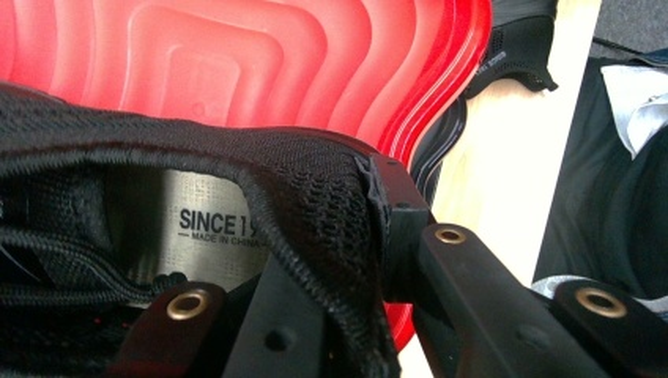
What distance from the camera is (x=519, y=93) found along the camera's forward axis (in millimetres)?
468

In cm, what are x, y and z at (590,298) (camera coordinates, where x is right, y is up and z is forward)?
(4.7, -2.0, 6.2)

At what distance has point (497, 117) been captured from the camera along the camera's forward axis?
18.74 inches

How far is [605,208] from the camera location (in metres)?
0.47

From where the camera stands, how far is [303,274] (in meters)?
0.07

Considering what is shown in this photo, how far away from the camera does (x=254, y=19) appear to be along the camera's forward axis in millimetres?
203

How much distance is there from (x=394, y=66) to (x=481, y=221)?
1.094 feet

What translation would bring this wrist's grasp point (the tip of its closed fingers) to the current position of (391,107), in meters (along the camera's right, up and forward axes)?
(0.027, 0.054, 0.109)

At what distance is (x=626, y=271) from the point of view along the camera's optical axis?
444mm

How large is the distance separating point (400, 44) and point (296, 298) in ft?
0.64

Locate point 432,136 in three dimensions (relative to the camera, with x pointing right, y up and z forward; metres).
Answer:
(0.117, 0.063, 0.407)

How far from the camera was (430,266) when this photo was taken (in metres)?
0.07

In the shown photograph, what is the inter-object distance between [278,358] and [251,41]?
0.20 m

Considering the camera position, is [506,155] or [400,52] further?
[506,155]

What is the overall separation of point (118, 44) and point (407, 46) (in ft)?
0.56

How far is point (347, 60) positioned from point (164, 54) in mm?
108

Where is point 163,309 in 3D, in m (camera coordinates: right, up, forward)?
(-0.031, -0.022, 0.061)

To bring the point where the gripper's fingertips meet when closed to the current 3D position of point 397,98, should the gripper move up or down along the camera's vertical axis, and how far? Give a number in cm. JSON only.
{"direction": "up", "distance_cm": 6.0}

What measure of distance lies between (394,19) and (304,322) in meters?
0.20

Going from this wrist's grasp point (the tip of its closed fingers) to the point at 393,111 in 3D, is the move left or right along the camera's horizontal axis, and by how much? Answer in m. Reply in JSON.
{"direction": "right", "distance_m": 0.028}

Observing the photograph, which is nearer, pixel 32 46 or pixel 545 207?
pixel 32 46

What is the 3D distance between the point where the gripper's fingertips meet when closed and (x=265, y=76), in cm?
13.0

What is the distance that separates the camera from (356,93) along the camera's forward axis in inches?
8.58

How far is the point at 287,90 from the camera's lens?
0.694 feet

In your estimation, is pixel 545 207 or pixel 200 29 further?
pixel 545 207
